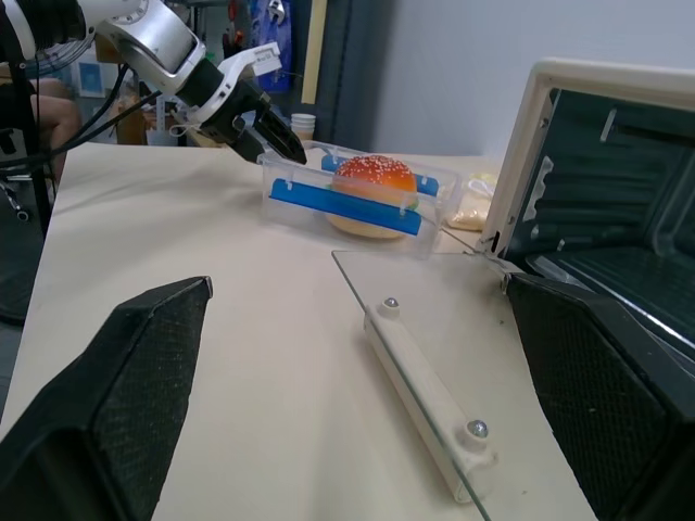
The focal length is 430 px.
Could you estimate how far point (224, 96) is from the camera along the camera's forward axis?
0.417 m

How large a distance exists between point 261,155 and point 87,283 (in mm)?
195

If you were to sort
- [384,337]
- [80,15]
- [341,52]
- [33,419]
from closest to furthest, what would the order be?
[33,419]
[384,337]
[80,15]
[341,52]

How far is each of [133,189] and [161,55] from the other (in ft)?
0.484

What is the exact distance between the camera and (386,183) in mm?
413

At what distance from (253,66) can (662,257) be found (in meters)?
0.453

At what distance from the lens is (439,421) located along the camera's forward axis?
19.4 cm

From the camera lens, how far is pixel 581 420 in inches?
2.83

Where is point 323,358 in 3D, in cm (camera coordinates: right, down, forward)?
(-1.2, 6.2, 27.1)

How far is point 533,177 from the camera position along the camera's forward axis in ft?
1.152

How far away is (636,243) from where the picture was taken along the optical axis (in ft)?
1.393

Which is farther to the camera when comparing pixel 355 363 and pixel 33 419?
pixel 355 363

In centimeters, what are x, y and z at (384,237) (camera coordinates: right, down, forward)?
(4.3, -2.2, 42.7)

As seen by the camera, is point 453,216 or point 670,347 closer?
point 670,347

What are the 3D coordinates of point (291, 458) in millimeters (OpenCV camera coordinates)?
(-24, 96, 206)

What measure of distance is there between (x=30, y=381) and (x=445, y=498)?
0.210m

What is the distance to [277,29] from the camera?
1.154 m

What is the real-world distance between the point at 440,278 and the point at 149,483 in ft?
1.155

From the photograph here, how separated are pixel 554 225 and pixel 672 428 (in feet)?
1.163

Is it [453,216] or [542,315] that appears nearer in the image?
[542,315]

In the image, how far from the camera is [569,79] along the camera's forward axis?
0.300 metres

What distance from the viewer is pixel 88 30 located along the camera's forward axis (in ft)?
1.187

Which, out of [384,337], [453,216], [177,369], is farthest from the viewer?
[453,216]
